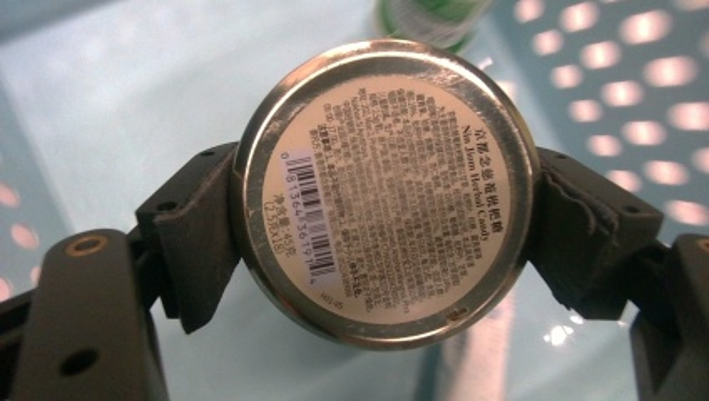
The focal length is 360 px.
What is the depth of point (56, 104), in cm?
13.9
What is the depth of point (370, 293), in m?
0.076
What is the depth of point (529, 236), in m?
0.076
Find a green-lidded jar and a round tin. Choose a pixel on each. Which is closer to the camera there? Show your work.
Green-lidded jar: pixel (433, 22), depth ≈ 12.1 cm
Round tin: pixel (387, 164), depth ≈ 7.2 cm
Comparison: 7.2 < 12.1
Closer to the camera: round tin
